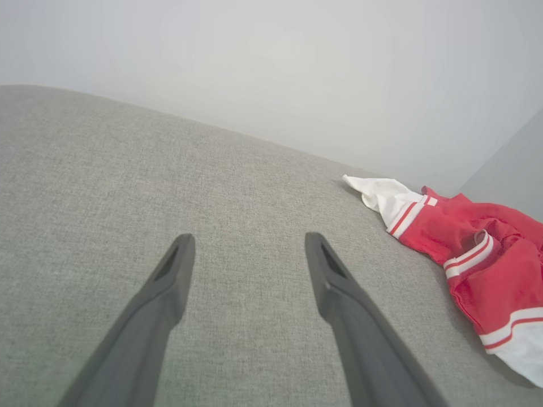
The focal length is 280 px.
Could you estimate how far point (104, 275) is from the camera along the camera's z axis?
7.01 inches

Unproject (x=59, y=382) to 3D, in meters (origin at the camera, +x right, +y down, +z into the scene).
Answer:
(-0.109, 0.093, 0.134)

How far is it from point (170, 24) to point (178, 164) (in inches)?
11.32

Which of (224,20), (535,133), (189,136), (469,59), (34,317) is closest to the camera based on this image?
(34,317)

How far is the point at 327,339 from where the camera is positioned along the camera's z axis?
0.205 metres

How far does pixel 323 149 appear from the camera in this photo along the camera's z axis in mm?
621

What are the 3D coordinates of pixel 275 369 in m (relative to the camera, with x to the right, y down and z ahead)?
(0.002, 0.106, 0.178)

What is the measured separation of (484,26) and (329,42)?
286mm

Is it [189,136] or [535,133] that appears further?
[535,133]

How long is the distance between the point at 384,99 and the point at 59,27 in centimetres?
58.9

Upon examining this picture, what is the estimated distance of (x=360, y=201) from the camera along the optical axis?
35.6 cm

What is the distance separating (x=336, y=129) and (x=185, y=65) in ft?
1.056

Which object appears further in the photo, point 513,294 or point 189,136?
point 189,136

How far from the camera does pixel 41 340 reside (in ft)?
0.466

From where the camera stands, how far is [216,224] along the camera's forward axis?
0.242m

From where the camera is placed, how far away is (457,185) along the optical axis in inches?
30.12

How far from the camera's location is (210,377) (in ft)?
0.530

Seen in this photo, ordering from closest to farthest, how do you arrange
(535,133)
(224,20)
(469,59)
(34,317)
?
(34,317)
(224,20)
(469,59)
(535,133)

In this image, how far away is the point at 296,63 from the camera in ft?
1.611

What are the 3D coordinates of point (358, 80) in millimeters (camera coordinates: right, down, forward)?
(163, -232, 529)

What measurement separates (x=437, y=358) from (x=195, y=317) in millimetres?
196

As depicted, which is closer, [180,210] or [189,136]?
[180,210]

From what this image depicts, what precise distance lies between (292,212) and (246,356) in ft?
0.484
